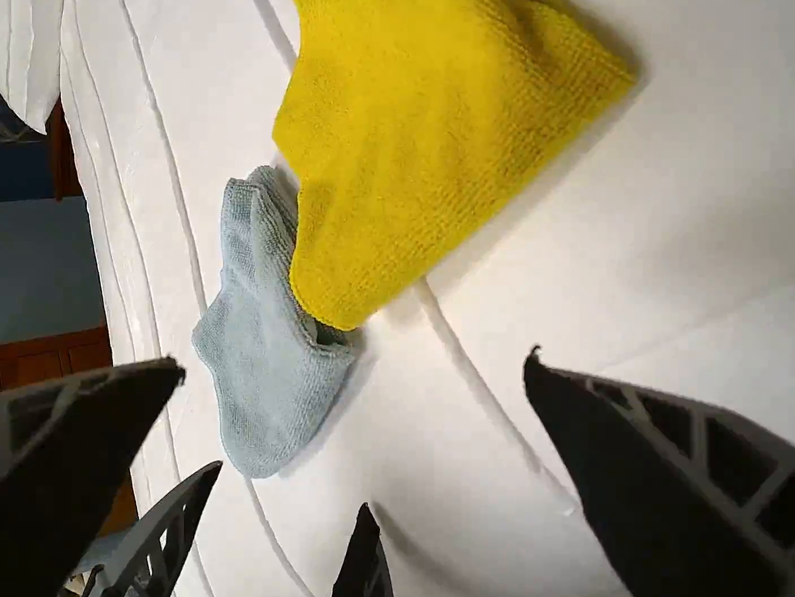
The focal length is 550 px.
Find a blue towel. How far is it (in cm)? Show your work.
Location: (280, 366)
Opposite edges: (226, 187), (303, 447)
Size in pixels = sqrt((303 - 226)^2 + (447 - 187)^2) = 271 px
Physical size: about 15.2 cm
Distance from the camera = focal length * physical size / size in pixels = 550 * 15.2 / 271 = 30.8 cm
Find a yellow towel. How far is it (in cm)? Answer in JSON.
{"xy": [445, 73], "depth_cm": 17.1}
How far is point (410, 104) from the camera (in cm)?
18.9
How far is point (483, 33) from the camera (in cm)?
15.0
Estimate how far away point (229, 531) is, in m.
0.424
